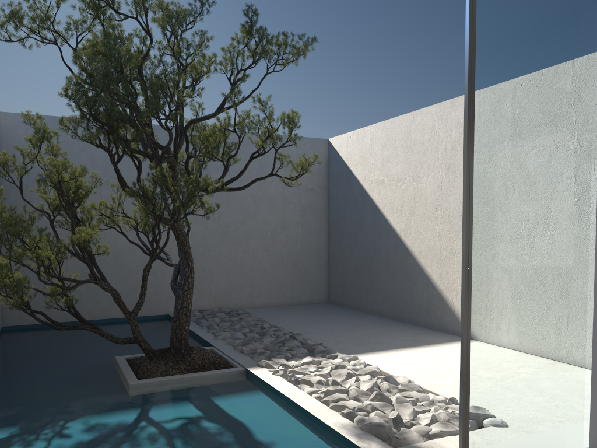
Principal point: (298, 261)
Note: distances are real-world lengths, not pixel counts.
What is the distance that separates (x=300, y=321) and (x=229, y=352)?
187 cm

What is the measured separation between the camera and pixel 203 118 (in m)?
4.34

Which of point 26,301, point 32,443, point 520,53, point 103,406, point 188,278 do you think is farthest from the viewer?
point 188,278

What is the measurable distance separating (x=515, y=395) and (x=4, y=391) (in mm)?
3818

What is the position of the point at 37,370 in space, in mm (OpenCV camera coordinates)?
(-2415, 1009, 4762)

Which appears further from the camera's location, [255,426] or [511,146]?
[255,426]

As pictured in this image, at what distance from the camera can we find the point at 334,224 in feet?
28.0

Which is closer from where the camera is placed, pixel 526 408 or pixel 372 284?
pixel 526 408

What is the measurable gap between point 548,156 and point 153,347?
4480mm

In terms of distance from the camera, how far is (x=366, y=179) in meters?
7.65

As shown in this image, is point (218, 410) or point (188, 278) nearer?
point (218, 410)

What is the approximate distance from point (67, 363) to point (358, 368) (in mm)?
2808

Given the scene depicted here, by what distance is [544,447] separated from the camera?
2.66m

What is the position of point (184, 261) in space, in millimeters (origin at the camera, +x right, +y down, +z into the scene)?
(-1054, -4, 4768)

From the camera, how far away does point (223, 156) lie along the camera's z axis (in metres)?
4.05

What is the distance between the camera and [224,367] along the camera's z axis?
4.70 meters

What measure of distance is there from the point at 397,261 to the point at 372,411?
12.4 feet

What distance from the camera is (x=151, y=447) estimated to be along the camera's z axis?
3.07 meters

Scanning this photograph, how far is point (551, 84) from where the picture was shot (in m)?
2.53

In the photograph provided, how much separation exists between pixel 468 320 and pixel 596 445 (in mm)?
1144

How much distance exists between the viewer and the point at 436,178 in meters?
6.28

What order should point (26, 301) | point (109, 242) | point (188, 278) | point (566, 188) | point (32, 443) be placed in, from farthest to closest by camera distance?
point (109, 242), point (188, 278), point (26, 301), point (32, 443), point (566, 188)

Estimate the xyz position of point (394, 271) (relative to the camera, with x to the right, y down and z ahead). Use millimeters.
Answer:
(1320, 139, 7096)
